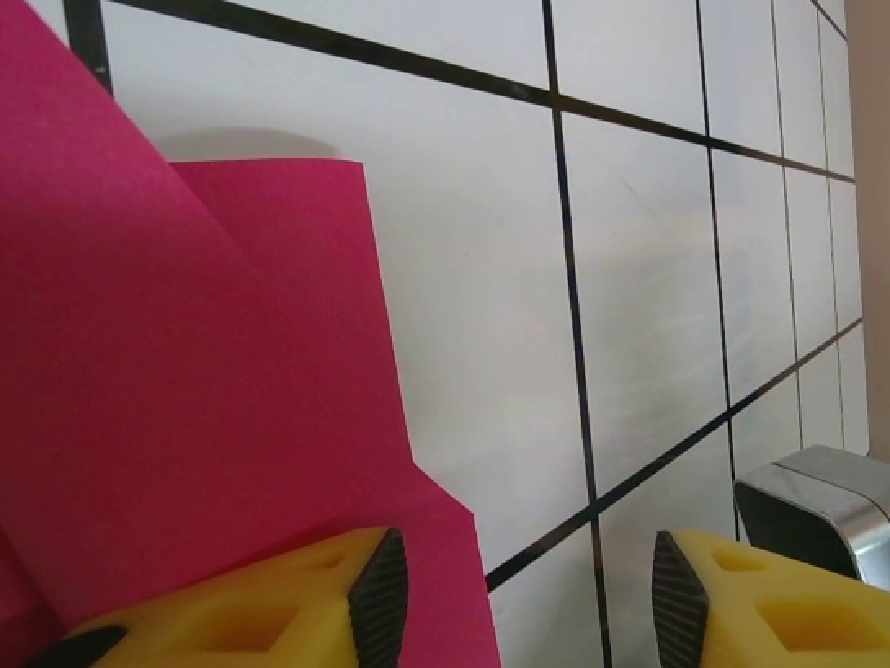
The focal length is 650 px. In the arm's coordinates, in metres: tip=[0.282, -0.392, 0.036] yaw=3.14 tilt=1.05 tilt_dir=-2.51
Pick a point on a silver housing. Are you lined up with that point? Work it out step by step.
Silver housing: at (841, 507)
Spot straight below the gripper: (414, 534)
Offset right in the image ~ 0.053 m
Offset up in the image ~ 0.002 m
Image right, in the arm's axes = (cos(yaw), sin(yaw)) = (cos(3.14), sin(3.14)) = (-1.000, 0.002)
Image up, in the arm's axes = (-sin(yaw), cos(yaw)) = (-0.002, -1.000)
Move = offset right * image right + offset up * image up = 0.053 * (-1.000, 0.002) + 0.002 * (-0.002, -1.000) = (-0.053, -0.002) m
New position = tip + move = (0.282, -0.392) + (-0.053, -0.002) = (0.229, -0.394) m
Distance to move = sqrt((-0.053)**2 + (-0.002)**2) = 0.053 m
Lined up (within 0.02 m)? 0.053 >= 0.02, so no
